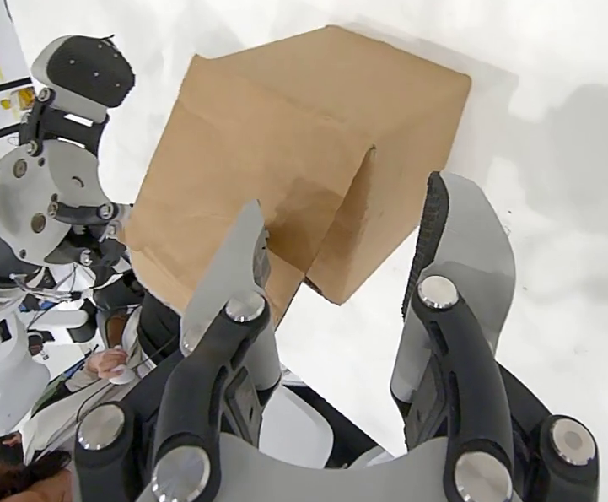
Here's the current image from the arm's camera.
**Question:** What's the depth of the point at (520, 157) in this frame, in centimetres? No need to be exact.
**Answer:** 16 cm.

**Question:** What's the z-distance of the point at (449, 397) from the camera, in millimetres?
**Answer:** About 70 mm.

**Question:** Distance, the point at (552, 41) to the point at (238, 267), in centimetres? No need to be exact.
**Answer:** Approximately 13 cm.

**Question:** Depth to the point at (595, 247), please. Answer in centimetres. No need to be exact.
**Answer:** Maybe 16 cm.

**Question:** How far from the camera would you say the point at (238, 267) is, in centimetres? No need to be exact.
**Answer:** I'd estimate 11 cm.

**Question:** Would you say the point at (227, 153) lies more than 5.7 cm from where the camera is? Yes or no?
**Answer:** yes

